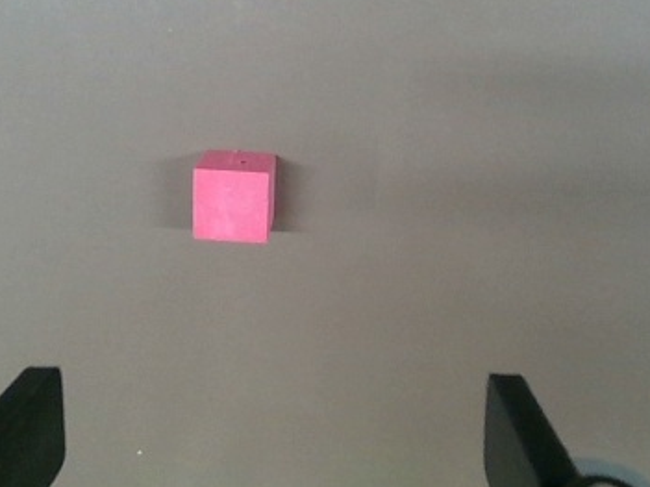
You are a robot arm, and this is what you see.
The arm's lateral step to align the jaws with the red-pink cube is 6.1 cm left.
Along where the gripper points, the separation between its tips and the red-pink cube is 40.0 cm.
